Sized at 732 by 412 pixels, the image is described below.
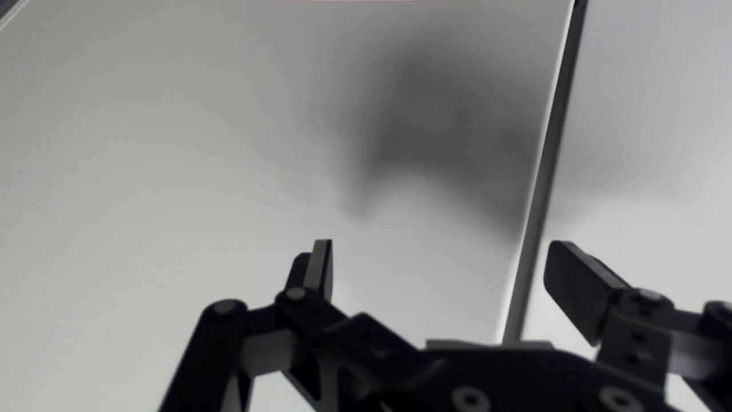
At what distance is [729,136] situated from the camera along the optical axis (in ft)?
0.663
